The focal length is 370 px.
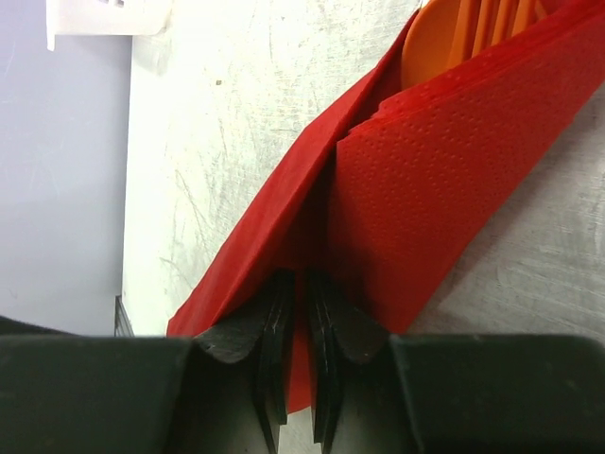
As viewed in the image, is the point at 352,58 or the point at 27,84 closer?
the point at 352,58

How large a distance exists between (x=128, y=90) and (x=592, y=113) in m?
0.661

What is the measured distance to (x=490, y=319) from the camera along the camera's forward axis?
0.103 m

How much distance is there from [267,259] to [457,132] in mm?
60

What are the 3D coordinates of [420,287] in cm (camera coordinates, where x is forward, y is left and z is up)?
(10.8, -3.5, -1.8)

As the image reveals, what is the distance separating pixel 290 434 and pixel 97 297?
60.5cm

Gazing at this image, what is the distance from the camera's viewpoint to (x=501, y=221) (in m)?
0.100

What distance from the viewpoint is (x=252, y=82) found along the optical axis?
225 mm

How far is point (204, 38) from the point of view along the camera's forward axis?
0.296 meters

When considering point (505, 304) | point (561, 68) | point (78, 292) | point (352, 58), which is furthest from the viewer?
point (78, 292)

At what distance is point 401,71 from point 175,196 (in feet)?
0.991

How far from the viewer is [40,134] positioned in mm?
562

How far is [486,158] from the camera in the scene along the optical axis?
8.3 cm

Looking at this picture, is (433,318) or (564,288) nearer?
(564,288)

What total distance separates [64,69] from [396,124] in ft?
2.103

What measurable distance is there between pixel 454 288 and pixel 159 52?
0.433 metres

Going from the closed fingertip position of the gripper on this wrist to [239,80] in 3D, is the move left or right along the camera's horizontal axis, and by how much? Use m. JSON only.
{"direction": "left", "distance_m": 0.037}

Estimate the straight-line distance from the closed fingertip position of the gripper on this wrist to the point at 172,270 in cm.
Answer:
26.0

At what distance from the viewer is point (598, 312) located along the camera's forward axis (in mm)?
82

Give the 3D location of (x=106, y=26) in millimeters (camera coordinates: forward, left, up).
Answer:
(360, 190, 195)

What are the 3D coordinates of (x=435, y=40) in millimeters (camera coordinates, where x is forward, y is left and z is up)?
(100, -37, 50)

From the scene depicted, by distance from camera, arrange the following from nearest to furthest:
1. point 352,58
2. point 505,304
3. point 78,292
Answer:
point 505,304 → point 352,58 → point 78,292

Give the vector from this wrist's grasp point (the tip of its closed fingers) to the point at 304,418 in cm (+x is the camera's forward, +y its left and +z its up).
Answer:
(3.0, -0.5, -7.4)

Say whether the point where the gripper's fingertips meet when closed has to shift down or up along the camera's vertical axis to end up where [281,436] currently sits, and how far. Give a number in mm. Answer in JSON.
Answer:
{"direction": "down", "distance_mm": 94}

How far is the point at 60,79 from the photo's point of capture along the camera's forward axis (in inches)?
21.93

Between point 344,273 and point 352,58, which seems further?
point 352,58

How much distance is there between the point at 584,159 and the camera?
3.32 inches
